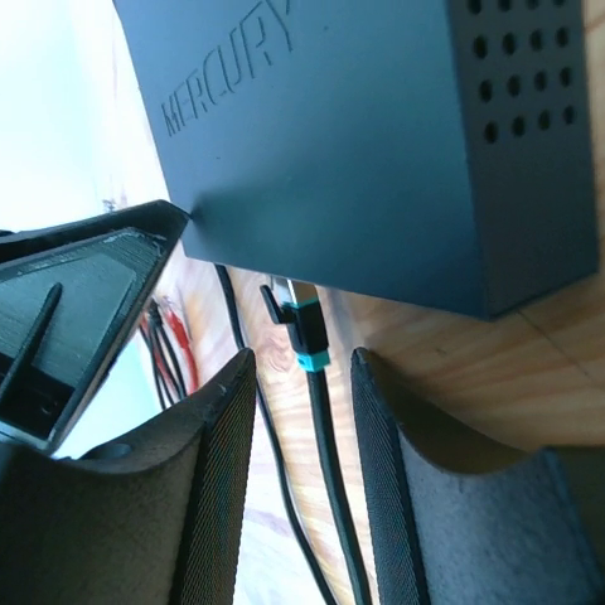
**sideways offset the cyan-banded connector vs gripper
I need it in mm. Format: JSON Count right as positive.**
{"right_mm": -3}

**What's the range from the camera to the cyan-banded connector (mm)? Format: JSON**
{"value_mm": 143}

